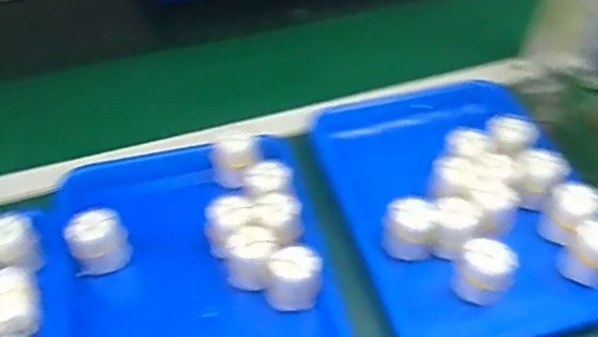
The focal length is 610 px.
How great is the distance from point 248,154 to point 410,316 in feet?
0.77

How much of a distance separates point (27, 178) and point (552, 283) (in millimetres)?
579

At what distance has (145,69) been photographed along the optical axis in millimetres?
1024

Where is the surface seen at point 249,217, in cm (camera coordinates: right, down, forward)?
(-4.7, 4.6, 58.3)

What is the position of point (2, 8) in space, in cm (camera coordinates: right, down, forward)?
(-50.2, -27.1, 103.9)

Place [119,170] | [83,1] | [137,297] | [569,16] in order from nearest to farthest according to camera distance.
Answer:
[137,297], [119,170], [569,16], [83,1]

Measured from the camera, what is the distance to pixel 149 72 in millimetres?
1026

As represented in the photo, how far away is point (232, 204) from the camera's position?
0.59 metres

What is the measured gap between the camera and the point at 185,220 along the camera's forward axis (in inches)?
25.92

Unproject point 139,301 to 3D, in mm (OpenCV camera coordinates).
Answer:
(-158, 132, 611)

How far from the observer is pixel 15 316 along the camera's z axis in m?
0.53

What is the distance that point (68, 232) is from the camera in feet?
1.87

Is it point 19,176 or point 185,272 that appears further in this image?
point 19,176

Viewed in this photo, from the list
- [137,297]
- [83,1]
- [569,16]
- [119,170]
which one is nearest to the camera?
[137,297]

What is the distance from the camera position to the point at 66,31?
118.3 cm

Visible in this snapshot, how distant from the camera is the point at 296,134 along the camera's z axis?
74.6cm

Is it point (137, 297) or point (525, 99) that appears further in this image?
point (525, 99)

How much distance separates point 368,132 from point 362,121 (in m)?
0.01

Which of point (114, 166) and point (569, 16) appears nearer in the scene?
point (114, 166)

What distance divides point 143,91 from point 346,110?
1.498 feet

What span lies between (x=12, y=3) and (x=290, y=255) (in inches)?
30.35

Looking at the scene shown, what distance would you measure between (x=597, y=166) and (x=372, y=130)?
0.26m

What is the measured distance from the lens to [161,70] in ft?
3.32
